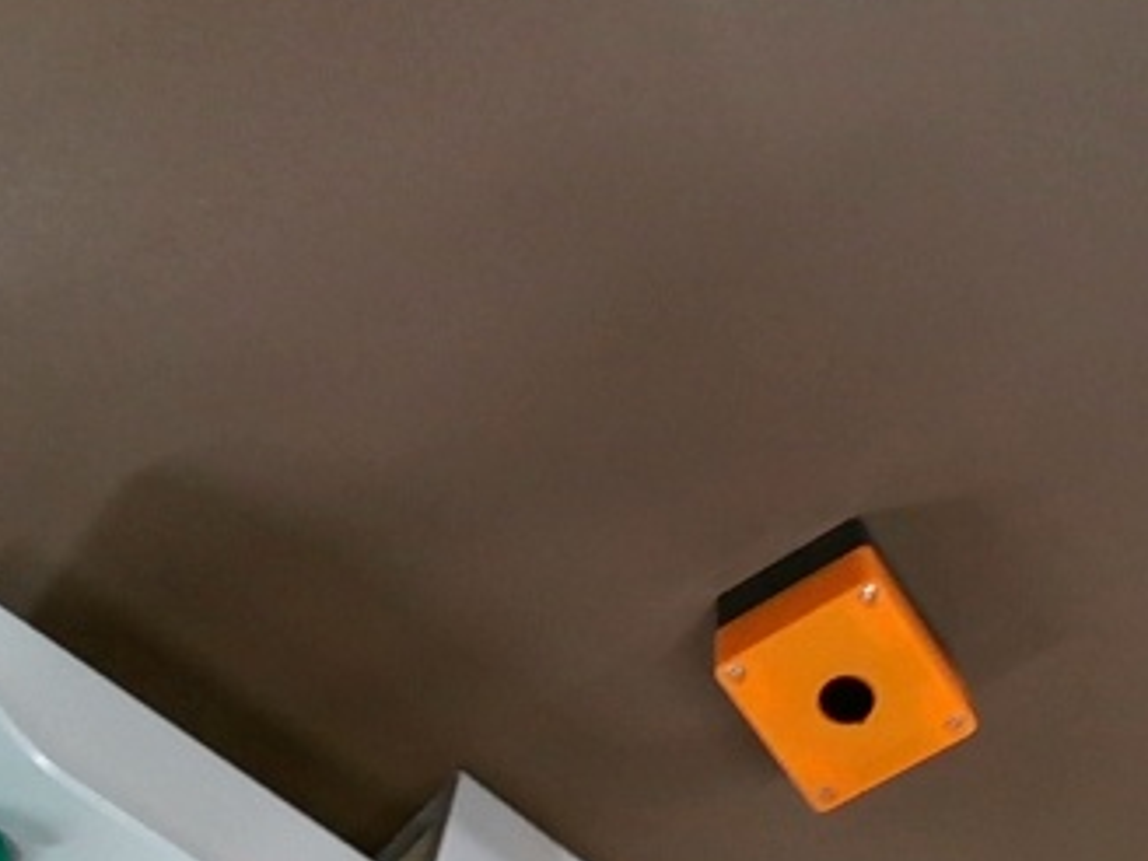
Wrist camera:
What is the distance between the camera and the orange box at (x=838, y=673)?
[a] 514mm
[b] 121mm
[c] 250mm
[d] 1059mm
a
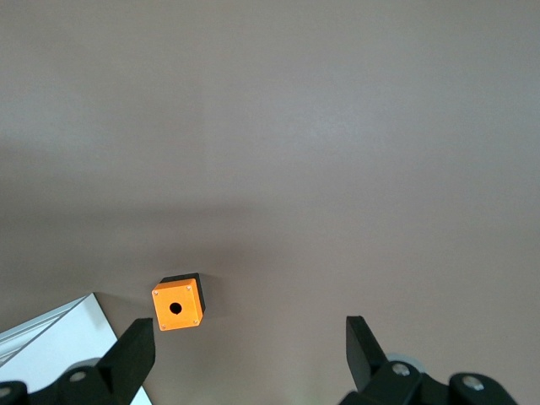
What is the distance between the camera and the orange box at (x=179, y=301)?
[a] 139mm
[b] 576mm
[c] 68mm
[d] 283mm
b
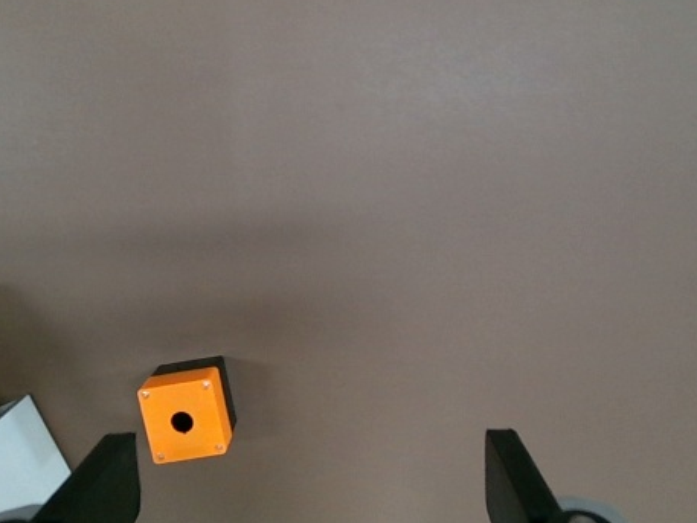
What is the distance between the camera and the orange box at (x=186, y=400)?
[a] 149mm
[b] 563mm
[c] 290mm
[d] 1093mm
b
